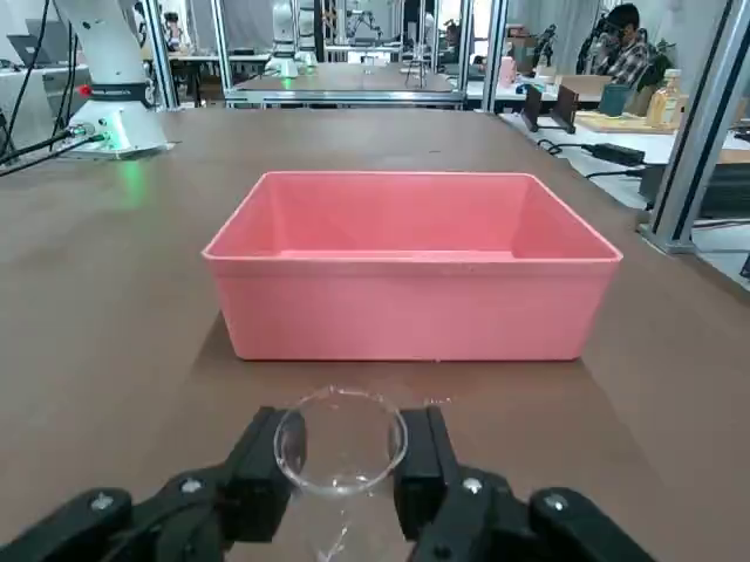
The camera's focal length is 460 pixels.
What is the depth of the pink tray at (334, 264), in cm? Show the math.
Actual size ≈ 30.3 cm
Edge pixels: (209, 264), (616, 267)
Size in pixels = sqrt((616 - 209)^2 + (267 - 264)^2) = 407 px
Depth = focal length * actual size / size in pixels = 460 * 30.3 / 407 = 34.2 cm
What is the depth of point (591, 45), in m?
2.576
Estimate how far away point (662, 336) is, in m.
0.428
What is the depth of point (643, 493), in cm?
27.9
